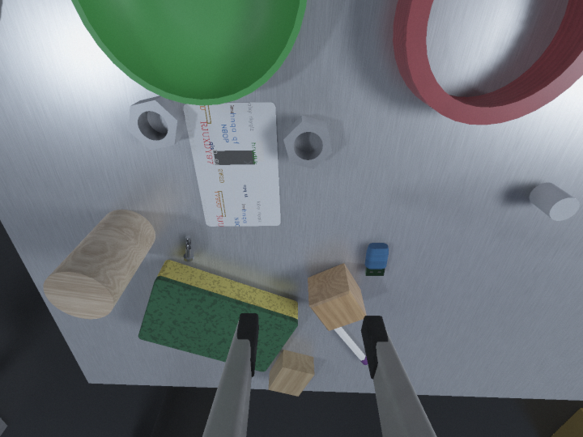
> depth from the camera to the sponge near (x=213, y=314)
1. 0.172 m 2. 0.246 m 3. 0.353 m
2.
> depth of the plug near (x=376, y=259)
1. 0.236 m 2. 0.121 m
1.
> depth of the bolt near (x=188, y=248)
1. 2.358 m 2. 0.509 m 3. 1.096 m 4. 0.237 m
4.
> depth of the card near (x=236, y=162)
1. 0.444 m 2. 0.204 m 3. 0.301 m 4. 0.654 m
2.
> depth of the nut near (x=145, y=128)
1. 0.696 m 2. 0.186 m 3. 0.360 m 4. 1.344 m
2.
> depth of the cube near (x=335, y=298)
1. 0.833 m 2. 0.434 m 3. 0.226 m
3.
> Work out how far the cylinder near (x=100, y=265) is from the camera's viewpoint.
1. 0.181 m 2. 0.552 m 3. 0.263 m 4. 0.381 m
1.
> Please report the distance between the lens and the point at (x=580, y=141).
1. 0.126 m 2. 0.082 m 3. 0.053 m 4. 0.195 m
4.
